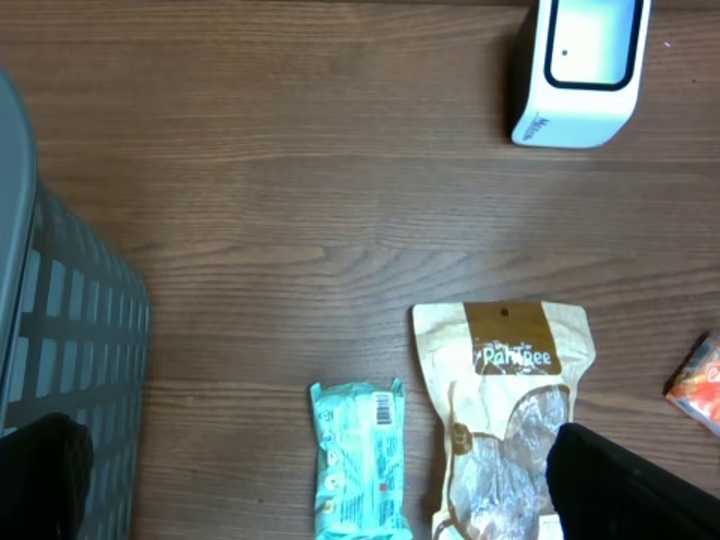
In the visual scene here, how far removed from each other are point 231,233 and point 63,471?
14.29 inches

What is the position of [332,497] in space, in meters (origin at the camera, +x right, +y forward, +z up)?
(-0.022, 0.377, -0.177)

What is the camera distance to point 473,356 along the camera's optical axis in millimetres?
401

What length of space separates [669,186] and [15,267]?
524mm

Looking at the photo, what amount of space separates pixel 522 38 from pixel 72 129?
428mm

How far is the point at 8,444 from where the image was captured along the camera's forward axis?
7.2 centimetres

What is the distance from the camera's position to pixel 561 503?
0.095 m

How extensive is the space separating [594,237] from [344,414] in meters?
0.277

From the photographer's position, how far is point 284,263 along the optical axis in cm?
43.5

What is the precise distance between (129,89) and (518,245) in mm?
396

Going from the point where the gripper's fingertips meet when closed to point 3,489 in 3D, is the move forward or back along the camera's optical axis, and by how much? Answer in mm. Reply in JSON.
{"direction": "back", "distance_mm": 26}

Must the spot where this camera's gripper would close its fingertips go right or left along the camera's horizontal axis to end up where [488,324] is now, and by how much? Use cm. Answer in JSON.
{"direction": "right", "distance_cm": 11.4}

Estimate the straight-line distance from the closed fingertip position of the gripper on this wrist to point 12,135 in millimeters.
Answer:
116

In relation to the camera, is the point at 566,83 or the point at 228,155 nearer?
the point at 566,83

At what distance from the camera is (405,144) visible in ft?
1.524

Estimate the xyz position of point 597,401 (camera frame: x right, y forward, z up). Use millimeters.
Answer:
(203, 435, -113)

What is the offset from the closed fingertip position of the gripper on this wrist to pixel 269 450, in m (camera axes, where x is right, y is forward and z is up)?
(-0.068, 0.311, -0.119)

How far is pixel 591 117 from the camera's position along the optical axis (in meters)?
0.424

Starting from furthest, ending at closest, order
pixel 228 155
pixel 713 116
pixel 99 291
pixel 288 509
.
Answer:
pixel 713 116 → pixel 228 155 → pixel 288 509 → pixel 99 291

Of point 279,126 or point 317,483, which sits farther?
point 279,126

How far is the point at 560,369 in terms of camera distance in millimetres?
402

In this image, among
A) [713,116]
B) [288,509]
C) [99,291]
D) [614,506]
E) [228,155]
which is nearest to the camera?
[614,506]

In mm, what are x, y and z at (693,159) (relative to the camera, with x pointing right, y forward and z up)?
(312, 484, 103)

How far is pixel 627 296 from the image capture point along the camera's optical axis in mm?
455

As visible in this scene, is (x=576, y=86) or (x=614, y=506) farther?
(x=576, y=86)

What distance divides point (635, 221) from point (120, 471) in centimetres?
48.1

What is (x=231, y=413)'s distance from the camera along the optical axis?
16.05 inches
